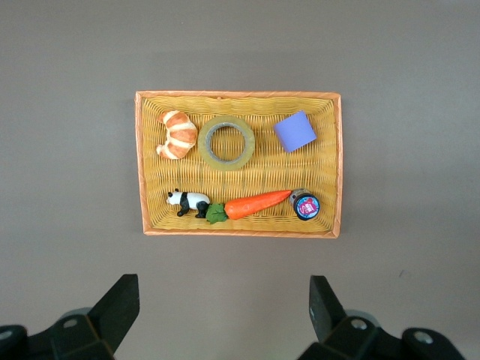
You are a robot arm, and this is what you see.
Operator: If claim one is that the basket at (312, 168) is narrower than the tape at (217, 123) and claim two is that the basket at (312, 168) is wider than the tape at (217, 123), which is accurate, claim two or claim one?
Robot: Claim two
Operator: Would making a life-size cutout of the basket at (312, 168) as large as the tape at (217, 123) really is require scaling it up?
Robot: No
